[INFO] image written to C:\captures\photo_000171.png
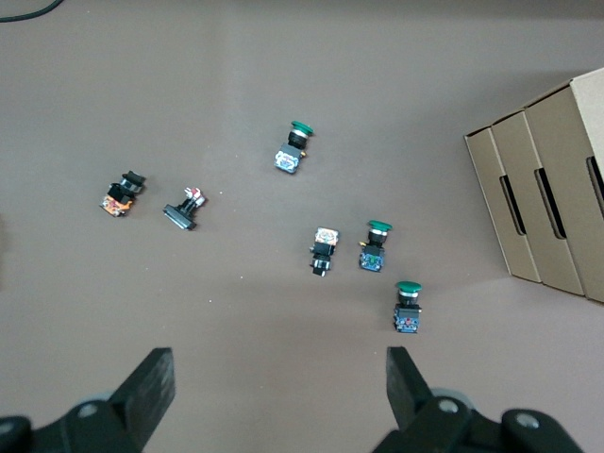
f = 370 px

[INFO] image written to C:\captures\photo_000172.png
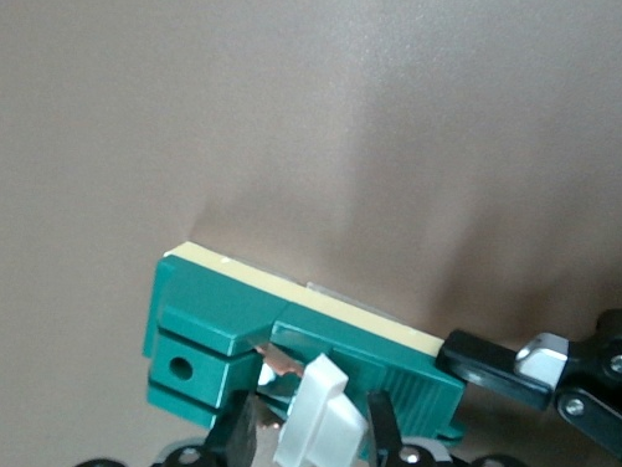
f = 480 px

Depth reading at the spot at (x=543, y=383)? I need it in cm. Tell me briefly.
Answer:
14.5 cm or so.
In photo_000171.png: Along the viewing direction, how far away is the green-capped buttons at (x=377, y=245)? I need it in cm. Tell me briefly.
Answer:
Looks like 57.9 cm.
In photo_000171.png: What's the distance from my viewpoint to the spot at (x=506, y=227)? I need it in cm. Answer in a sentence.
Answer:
I'd say 54.5 cm.
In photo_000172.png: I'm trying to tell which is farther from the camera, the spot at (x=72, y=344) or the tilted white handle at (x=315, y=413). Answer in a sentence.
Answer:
The spot at (x=72, y=344) is further.
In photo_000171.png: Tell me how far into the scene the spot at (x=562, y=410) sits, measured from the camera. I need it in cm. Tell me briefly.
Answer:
Maybe 59.0 cm.
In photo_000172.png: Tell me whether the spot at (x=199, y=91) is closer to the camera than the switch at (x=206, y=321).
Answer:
No.
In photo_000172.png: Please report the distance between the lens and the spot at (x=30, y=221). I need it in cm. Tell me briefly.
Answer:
Approximately 22.0 cm.
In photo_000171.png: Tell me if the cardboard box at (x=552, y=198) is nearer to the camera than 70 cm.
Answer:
Yes.
